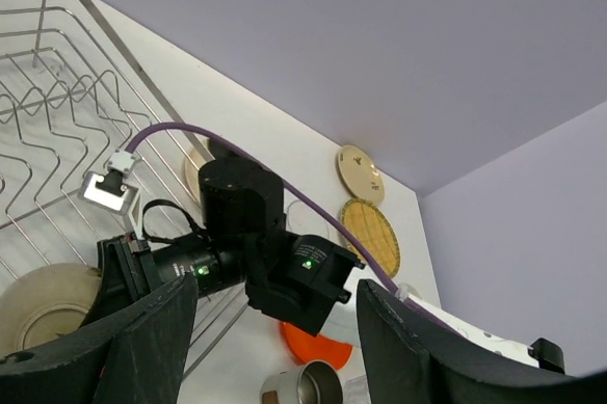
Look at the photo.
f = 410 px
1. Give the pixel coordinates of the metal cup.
<298, 396>
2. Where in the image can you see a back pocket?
can't see any back pocket
